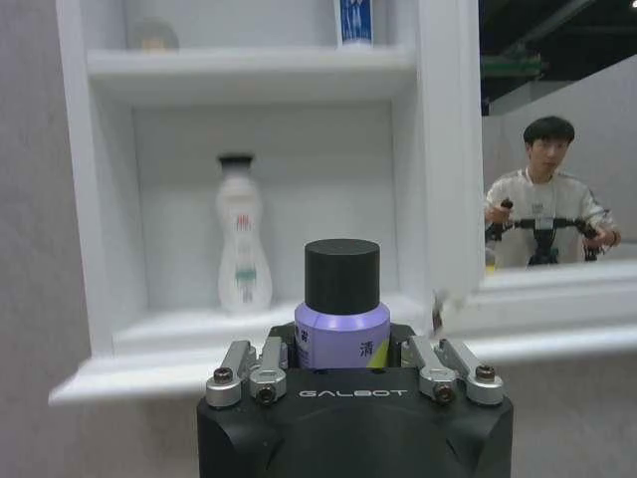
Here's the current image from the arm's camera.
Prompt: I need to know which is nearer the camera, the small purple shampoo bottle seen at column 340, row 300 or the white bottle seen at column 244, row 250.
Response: small purple shampoo bottle

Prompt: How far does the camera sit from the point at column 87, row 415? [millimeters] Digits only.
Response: 413

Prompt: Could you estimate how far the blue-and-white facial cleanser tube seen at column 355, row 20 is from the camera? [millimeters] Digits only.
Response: 367

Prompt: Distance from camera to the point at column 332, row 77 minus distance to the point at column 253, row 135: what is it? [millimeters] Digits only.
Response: -67

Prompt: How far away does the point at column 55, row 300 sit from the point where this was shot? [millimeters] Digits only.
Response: 401

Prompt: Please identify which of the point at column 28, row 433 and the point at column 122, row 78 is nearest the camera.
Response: point at column 122, row 78

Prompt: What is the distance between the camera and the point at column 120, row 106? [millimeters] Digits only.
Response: 359

